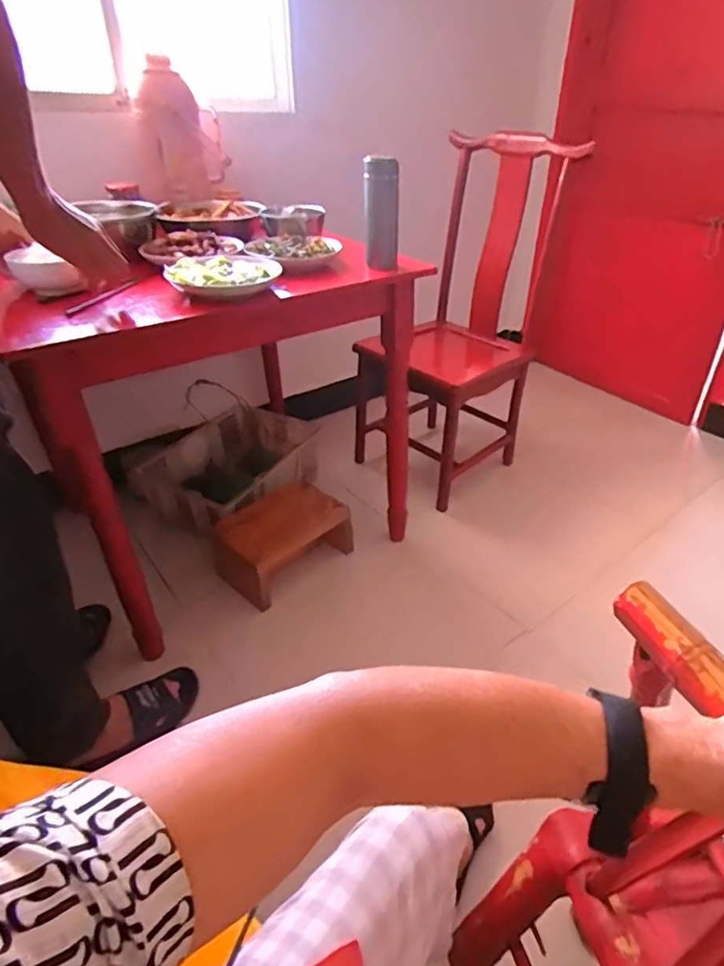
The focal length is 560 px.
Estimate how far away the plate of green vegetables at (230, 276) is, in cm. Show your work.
Endpoints: (163, 277), (282, 273)
True size ≈ 20.4 cm
Size in the image = √((282 - 163)² + (277 - 273)²) = 119 px
Distance from the camera = focal length · true size / size in the image = 560 · 20.4 / 119 = 96.0 cm
